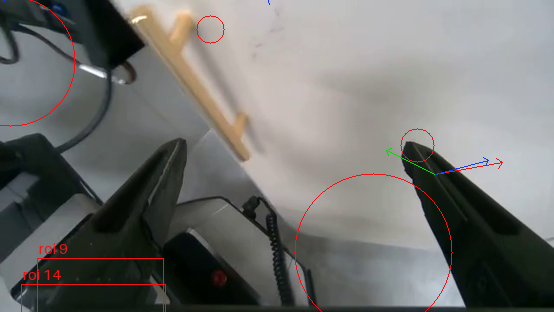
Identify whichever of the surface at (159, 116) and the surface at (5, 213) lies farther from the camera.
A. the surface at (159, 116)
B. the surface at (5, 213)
A.

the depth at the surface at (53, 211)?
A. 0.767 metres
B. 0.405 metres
B.

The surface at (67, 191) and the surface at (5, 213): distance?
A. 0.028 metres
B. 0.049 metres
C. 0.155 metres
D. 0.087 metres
D.

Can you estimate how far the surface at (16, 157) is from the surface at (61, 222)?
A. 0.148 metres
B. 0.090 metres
A.

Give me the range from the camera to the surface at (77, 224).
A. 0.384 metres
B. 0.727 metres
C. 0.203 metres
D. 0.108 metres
A.

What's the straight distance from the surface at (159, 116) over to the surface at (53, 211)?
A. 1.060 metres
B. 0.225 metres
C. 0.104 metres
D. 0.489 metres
D.

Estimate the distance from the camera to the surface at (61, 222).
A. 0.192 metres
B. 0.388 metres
B.

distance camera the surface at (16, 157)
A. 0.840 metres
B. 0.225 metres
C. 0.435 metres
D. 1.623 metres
C.

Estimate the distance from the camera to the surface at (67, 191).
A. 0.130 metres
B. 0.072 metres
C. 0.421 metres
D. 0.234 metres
C.

